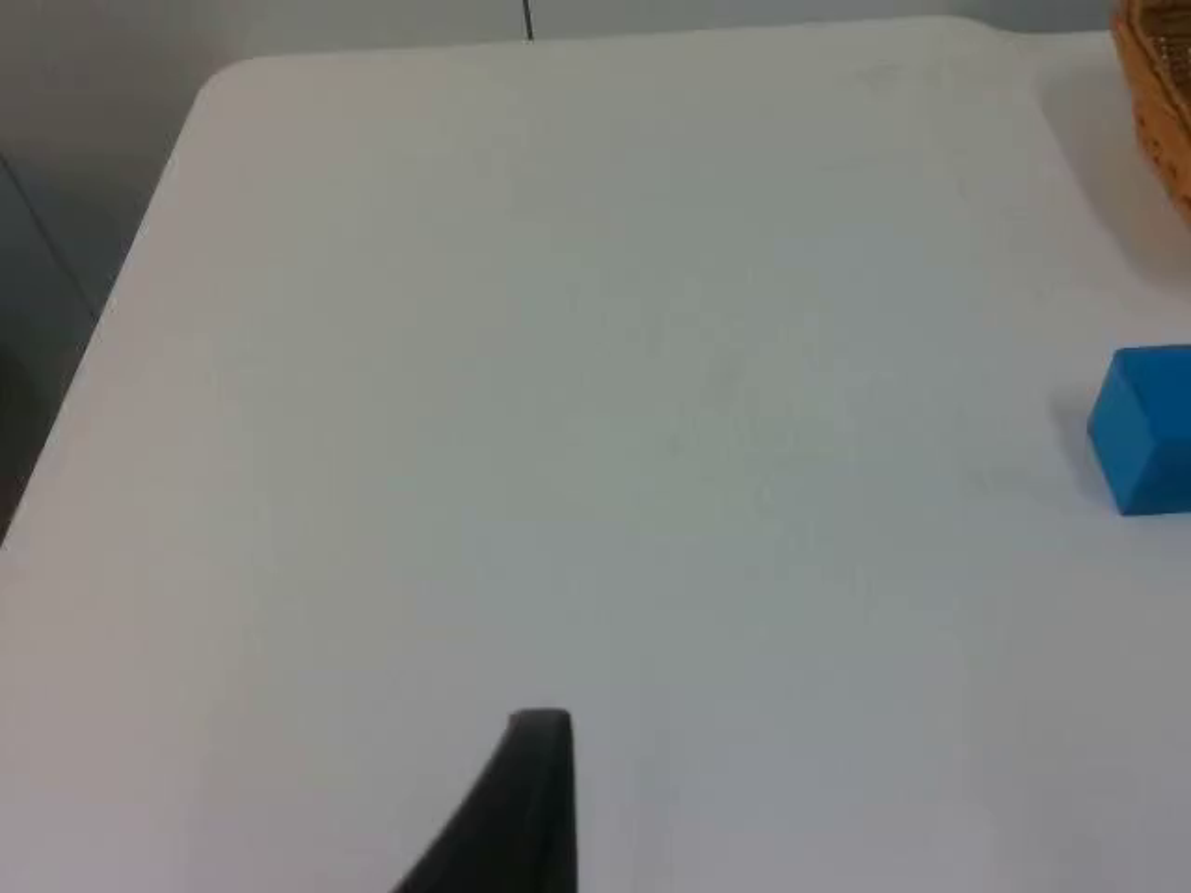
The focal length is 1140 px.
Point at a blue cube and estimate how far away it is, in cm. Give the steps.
Position in the image: (1139, 426)
Edge pixels: (1139, 348), (1139, 514)
Size in the image = 514 - 348 = 166 px
Real size ≈ 6.7 cm
Depth = focal length × real size / size in the image = 1140 × 6.7 / 166 = 46.0 cm
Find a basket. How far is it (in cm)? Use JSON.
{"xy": [1150, 28], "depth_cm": 61.2}
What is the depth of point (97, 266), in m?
0.88
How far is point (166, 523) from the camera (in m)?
0.49
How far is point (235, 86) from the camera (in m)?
0.73
